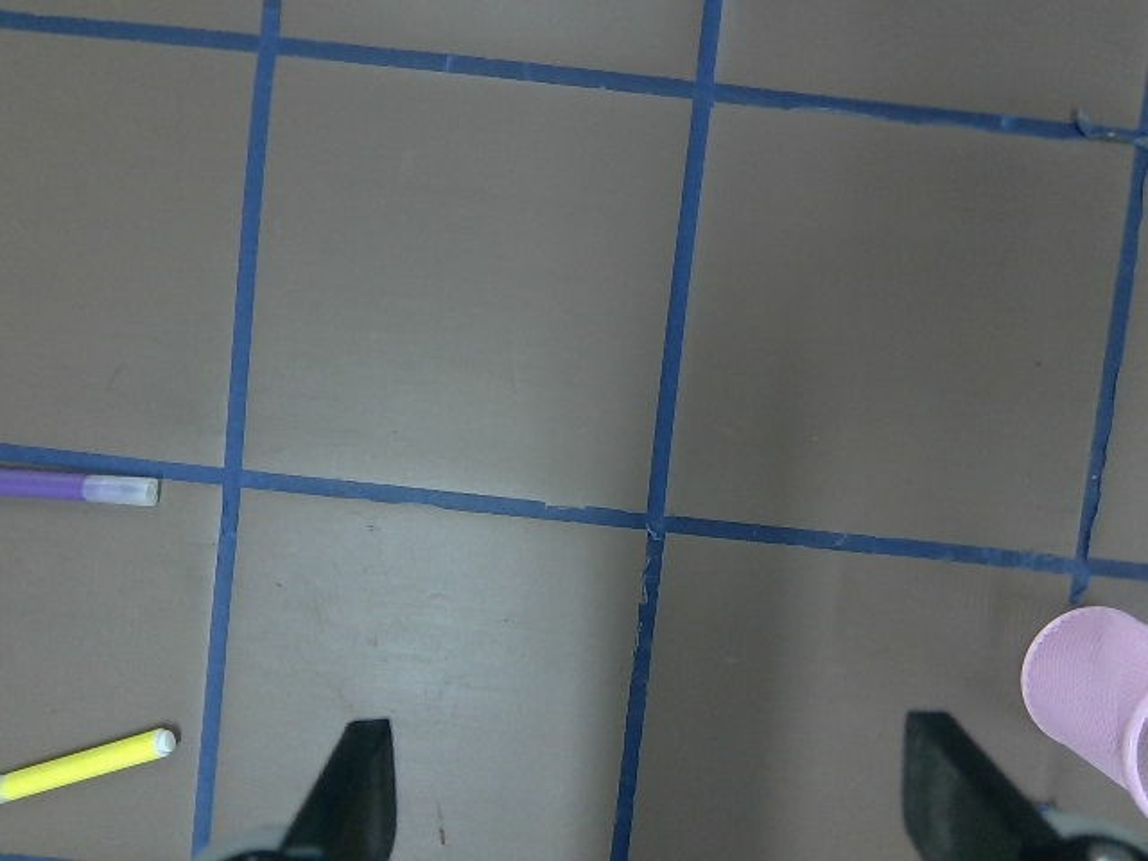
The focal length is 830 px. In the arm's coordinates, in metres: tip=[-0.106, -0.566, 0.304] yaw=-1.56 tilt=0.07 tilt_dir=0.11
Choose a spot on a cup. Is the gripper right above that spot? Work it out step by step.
Cup: at (1091, 702)
Going straight down, the gripper lands at: (604, 512)
Offset right in the image ≈ 0.252 m
Offset up in the image ≈ -0.095 m
Image right, in the arm's axes = (cos(yaw), sin(yaw)) = (cos(-1.56), sin(-1.56)) = (0.011, -1.000)
Image up, in the arm's axes = (-sin(yaw), cos(yaw)) = (1.000, 0.011)
Move = offset right × image right + offset up × image up = 0.252 × (0.011, -1.000) + (-0.095) × (1.000, 0.011) = (-0.092, -0.253) m
Target = tip + move = (-0.106, -0.566) + (-0.092, -0.253) = (-0.198, -0.819) m
Length of the move = √((-0.092)² + (-0.253)²) = 0.269 m
Lined up (within 0.02 m)? 0.269 ≥ 0.02, so no
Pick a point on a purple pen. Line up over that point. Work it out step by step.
Purple pen: at (70, 487)
Going straight down, the gripper lands at: (604, 512)
Offset right in the image ≈ -0.300 m
Offset up in the image ≈ 0.016 m
Image right, in the arm's axes = (cos(yaw), sin(yaw)) = (cos(-1.56), sin(-1.56)) = (0.011, -1.000)
Image up, in the arm's axes = (-sin(yaw), cos(yaw)) = (1.000, 0.011)
Move = offset right × image right + offset up × image up = -0.300 × (0.011, -1.000) + 0.016 × (1.000, 0.011) = (0.013, 0.300) m
Target = tip + move = (-0.106, -0.566) + (0.013, 0.300) = (-0.093, -0.266) m
Length of the move = √(0.013² + 0.300²) = 0.300 m
Lined up before moving (within 0.02 m)? 0.300 ≥ 0.02, so no
